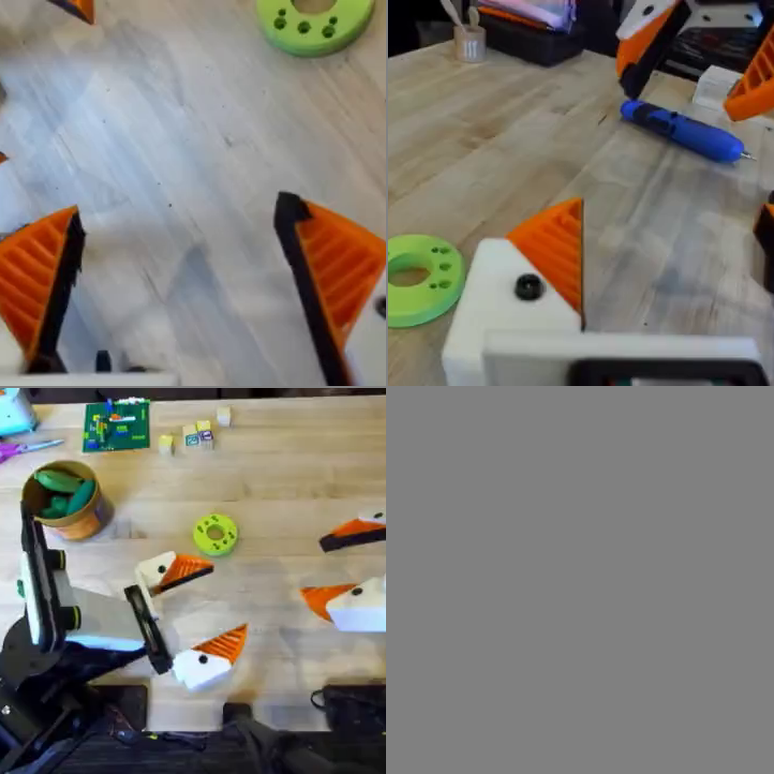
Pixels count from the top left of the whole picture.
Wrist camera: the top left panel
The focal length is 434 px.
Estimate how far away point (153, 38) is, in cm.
41.0
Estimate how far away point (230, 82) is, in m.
0.384
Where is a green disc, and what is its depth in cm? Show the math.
Pixel: (314, 24)
Endpoints: (262, 28), (363, 28)
Apparent span = 363 − 262 = 101 px
Actual span ≈ 7.9 cm
Depth = focal length × actual span ÷ apparent span = 434 × 7.9 ÷ 101 = 33.9 cm
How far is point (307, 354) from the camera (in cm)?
34.4
